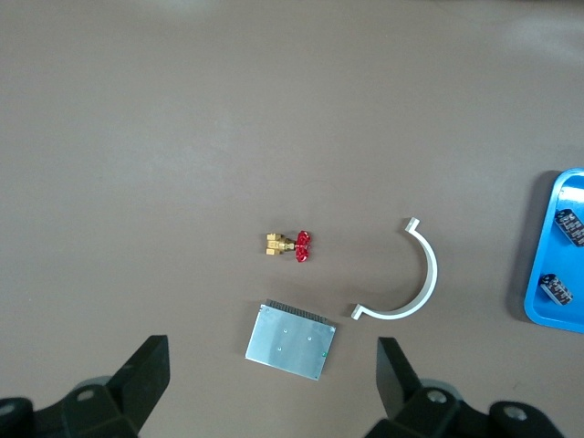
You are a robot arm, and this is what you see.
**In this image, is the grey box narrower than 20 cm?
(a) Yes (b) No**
a

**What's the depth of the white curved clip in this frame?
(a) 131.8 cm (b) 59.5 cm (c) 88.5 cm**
b

